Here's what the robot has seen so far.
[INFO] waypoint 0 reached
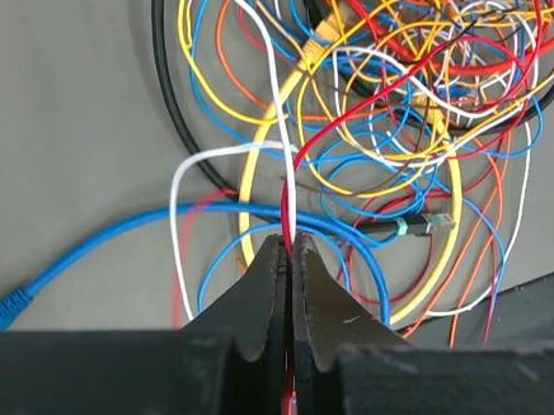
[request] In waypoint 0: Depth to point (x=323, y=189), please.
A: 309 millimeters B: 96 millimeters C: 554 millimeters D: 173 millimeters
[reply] A
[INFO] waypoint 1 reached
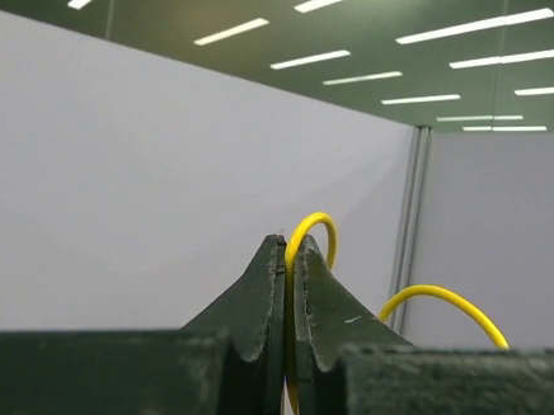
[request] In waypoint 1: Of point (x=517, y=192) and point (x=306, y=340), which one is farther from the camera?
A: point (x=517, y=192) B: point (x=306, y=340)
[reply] A
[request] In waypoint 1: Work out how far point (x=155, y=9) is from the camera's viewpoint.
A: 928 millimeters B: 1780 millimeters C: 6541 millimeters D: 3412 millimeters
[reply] A
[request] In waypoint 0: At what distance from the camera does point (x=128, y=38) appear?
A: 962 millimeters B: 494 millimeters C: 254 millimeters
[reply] C
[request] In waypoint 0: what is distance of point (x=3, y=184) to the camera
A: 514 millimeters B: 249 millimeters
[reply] B
